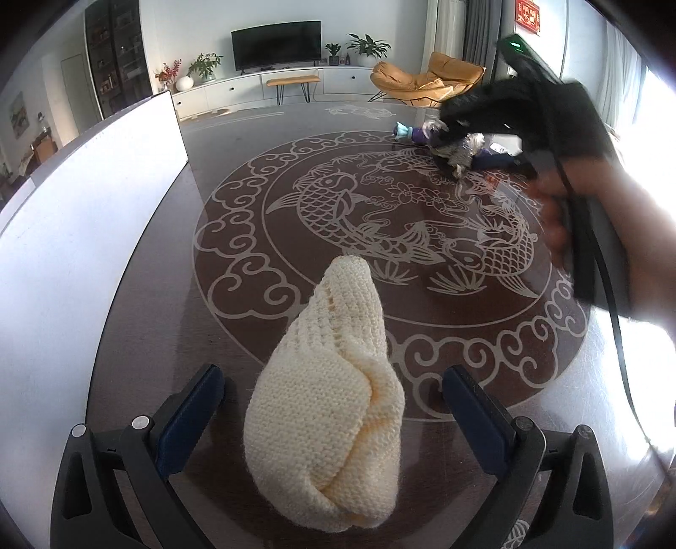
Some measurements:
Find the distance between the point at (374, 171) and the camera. 22.5 cm
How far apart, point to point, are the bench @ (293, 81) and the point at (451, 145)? 245.8 cm
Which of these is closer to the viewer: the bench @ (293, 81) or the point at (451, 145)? The point at (451, 145)
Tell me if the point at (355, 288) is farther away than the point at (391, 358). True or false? False
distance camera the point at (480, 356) 11.9 cm
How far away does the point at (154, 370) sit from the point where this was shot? 11.3 cm
